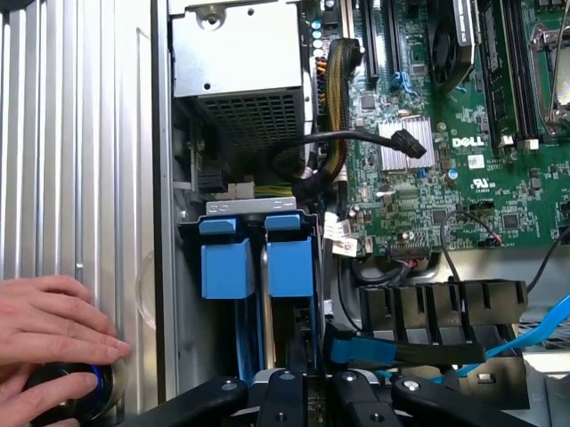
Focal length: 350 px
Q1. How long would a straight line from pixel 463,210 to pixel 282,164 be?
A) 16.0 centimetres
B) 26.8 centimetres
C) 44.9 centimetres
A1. A)

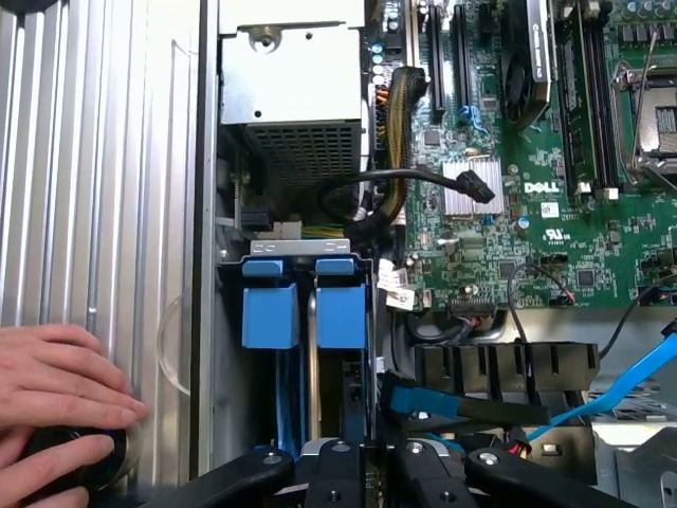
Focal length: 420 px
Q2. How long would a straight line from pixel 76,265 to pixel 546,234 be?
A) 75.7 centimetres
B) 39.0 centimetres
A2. B)

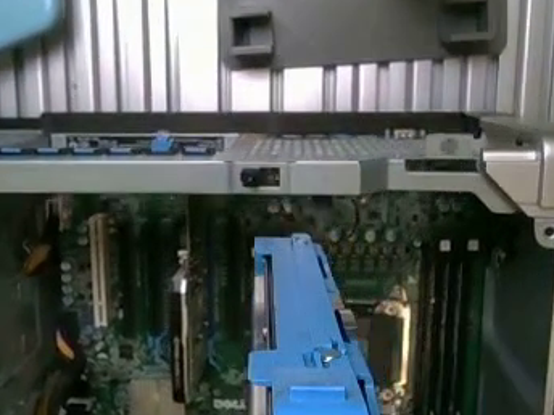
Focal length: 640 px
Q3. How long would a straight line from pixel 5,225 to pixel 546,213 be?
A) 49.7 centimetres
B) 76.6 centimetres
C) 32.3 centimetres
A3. C)

